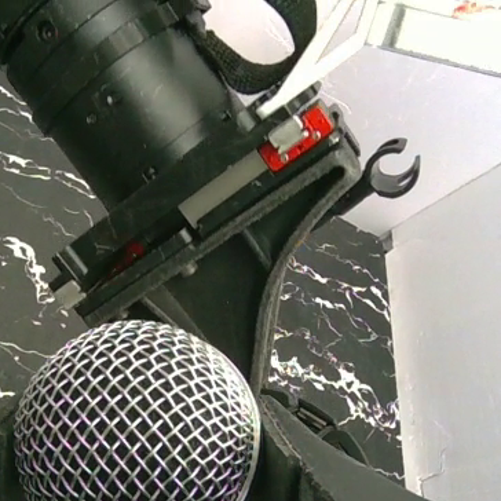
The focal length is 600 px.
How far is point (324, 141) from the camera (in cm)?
15.9
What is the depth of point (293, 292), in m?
0.700
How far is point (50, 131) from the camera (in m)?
0.190
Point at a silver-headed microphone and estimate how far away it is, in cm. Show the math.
Pixel: (138, 408)
Edges: (15, 445), (258, 445)
Size in the image = 258 − 15 = 243 px
Real size ≈ 4.7 cm
Distance from the camera = focal length × real size / size in the image = 600 × 4.7 / 243 = 11.6 cm
